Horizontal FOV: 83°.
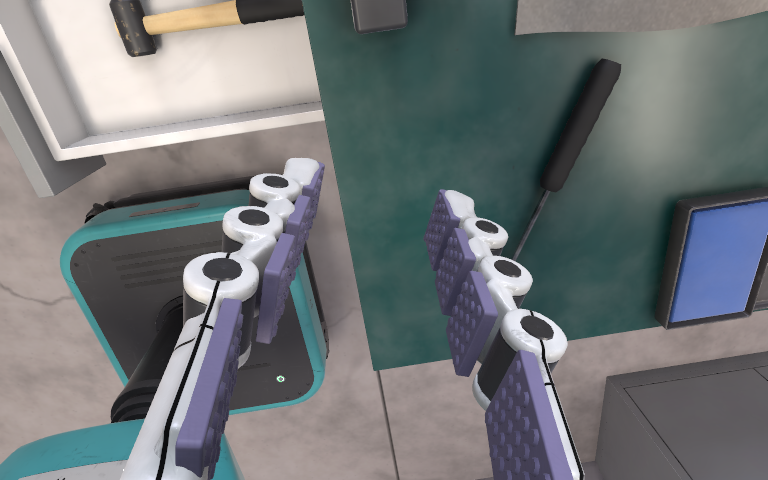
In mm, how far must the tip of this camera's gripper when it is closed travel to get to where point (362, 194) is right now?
151

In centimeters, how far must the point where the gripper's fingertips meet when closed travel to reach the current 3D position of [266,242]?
5.2

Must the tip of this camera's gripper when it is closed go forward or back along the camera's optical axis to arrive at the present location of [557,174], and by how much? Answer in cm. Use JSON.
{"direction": "forward", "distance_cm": 13.8}

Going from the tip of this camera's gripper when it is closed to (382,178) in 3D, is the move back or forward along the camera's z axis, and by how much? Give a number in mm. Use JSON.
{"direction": "forward", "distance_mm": 144}

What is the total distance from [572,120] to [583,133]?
1.1 centimetres

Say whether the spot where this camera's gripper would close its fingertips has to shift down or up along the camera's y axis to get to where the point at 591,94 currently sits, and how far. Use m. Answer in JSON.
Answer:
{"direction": "up", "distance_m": 0.084}

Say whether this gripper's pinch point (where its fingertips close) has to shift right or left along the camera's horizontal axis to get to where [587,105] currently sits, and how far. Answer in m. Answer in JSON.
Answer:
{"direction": "right", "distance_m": 0.129}

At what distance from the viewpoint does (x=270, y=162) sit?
1052 mm

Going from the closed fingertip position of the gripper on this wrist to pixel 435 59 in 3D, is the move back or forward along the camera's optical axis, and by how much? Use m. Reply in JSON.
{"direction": "forward", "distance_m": 0.113}

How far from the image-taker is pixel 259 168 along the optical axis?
3.466 feet

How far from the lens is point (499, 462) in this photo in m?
0.087

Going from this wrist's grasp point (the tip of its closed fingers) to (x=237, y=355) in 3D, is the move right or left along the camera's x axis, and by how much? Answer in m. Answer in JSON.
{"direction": "left", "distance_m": 0.027}

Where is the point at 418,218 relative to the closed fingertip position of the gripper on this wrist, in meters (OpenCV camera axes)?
(0.027, -0.010, 0.160)

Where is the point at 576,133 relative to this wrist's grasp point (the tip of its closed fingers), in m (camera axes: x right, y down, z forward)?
(0.125, -0.063, 0.127)

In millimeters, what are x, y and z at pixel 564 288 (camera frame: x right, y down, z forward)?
(144, 39, 347)

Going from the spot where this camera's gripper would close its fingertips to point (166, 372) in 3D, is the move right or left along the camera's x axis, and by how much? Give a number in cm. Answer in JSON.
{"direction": "left", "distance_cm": 3.6}

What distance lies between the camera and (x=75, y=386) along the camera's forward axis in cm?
131.7

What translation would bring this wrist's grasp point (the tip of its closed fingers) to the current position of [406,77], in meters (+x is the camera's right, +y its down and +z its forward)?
(0.016, -0.095, 0.116)

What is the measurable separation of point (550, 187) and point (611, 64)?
0.080 m
